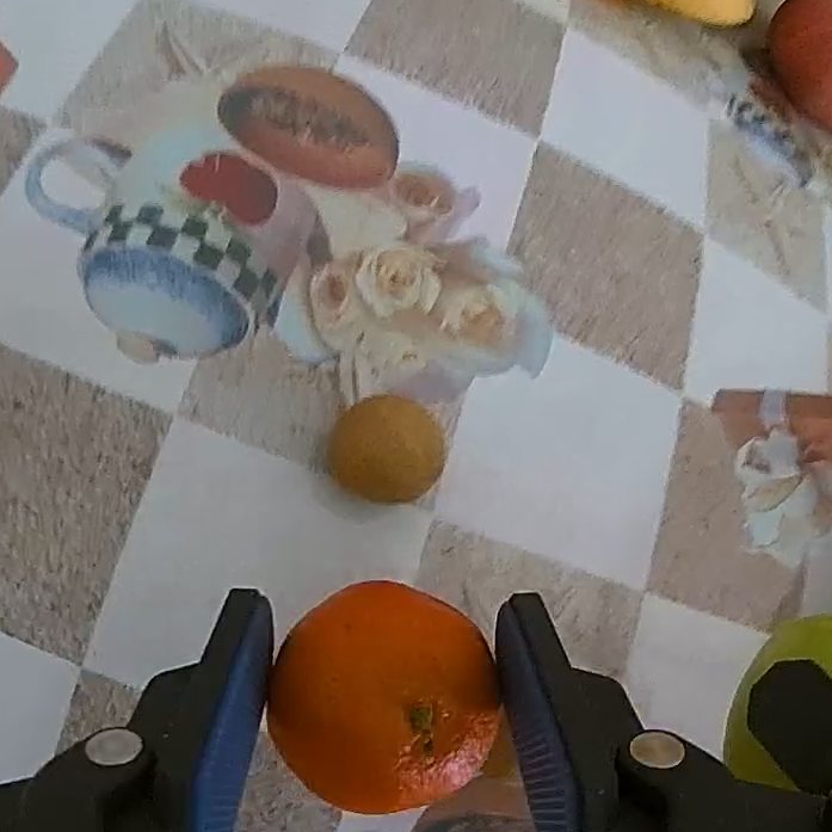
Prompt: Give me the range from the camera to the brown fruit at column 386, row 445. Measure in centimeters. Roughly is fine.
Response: 16 cm

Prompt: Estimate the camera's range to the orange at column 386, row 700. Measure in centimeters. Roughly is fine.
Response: 11 cm

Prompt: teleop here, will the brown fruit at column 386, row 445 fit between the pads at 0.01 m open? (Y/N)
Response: N

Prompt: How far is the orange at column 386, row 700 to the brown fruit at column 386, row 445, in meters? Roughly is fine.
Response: 0.06 m

